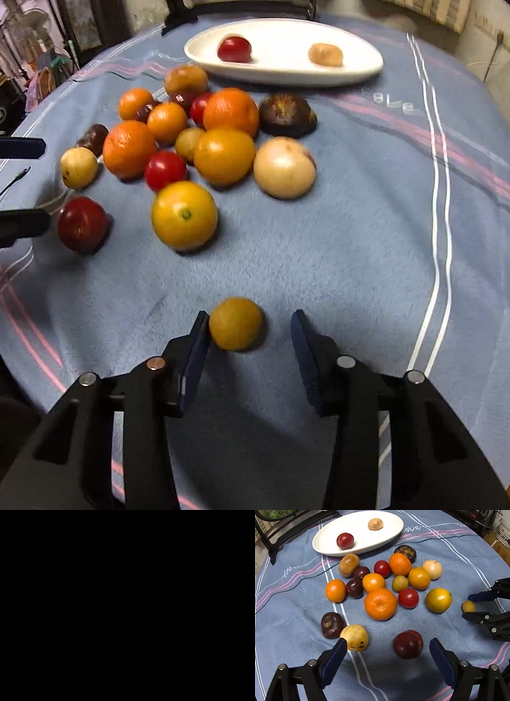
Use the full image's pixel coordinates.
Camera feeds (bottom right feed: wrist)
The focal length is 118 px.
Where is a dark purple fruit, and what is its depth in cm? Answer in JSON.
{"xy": [332, 625], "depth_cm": 15.9}
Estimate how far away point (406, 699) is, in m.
0.121
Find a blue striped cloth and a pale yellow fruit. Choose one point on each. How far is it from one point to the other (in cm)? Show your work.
Blue striped cloth: at (407, 677), depth ≈ 13.8 cm
Pale yellow fruit: at (355, 637), depth ≈ 13.8 cm
Difference across the image ≈ 8.8 cm
Depth difference = 13.8 - 13.8 = 0.0 cm
Distance = sqrt(difference across the image^2 + depth difference^2) = sqrt(8.8^2 + 0.0^2) = 8.8 cm
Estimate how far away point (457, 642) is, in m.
0.155
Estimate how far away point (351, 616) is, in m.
0.182
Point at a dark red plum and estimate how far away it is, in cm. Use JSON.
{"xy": [408, 644], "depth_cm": 13.1}
